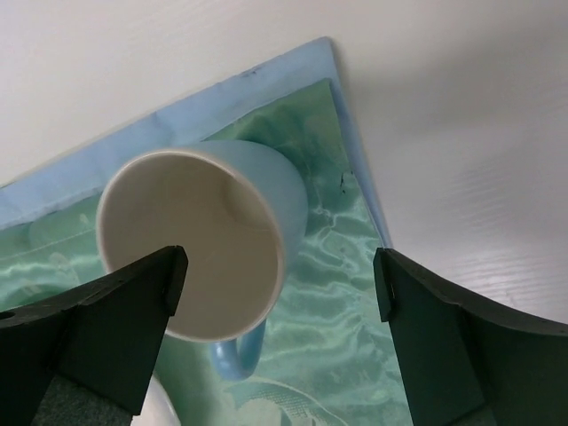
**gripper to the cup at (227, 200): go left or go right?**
Left.

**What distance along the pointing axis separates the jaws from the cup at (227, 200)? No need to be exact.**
About 7 centimeters.

